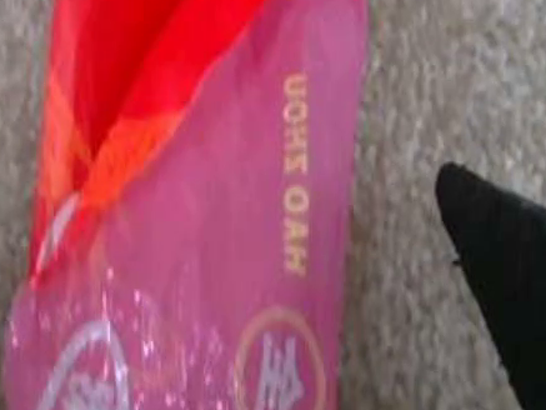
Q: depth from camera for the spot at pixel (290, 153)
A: That's 10.8cm.
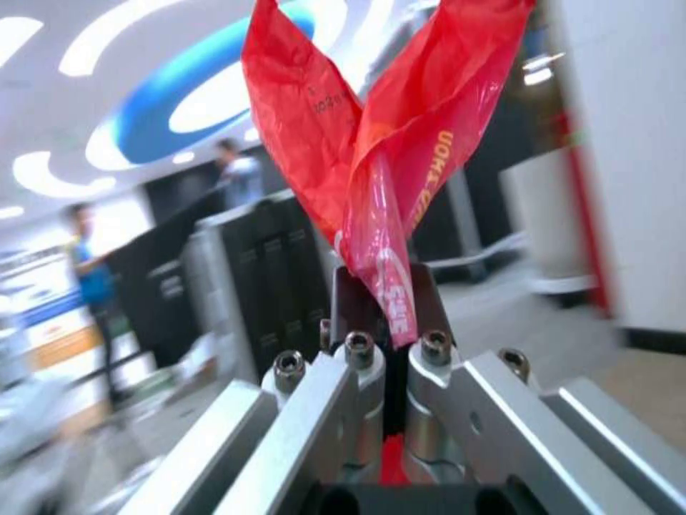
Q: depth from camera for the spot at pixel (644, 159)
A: That's 86.6cm.
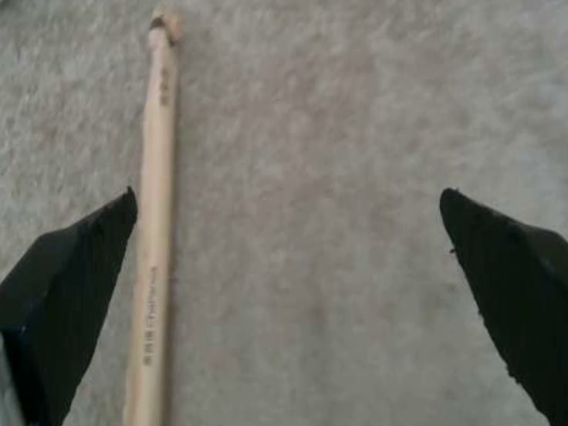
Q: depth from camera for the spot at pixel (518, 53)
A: That's 24.2cm.
